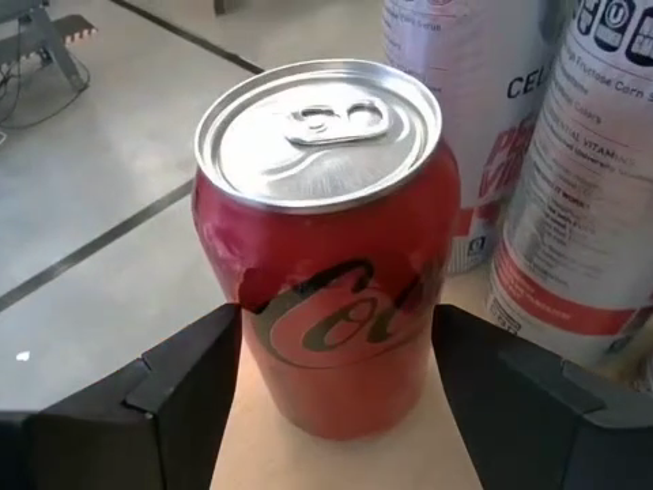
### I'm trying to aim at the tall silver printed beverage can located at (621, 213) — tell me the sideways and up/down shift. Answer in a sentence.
In the wrist camera view, aligning the jaws with the tall silver printed beverage can located at (621, 213) takes a move of 72 mm right and 26 mm up.

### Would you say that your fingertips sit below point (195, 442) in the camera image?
No.

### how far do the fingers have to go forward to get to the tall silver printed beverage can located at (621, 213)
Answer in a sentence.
Measured along the approach axis, the fingertips are short of the tall silver printed beverage can located at (621, 213) by 13 mm.

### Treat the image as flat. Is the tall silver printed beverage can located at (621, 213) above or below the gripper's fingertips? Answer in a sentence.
The tall silver printed beverage can located at (621, 213) appears above the gripper's fingertips in the image.

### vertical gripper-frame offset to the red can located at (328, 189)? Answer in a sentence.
The TCP, moving up or down in the tool frame to center on the red can located at (328, 189), needs to go 37 mm up.

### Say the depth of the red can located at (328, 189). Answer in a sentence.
The depth of the red can located at (328, 189) is 85 mm.

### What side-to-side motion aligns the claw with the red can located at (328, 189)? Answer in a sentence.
The side-to-side move that centers the gripper on the red can located at (328, 189) is 5 mm left.

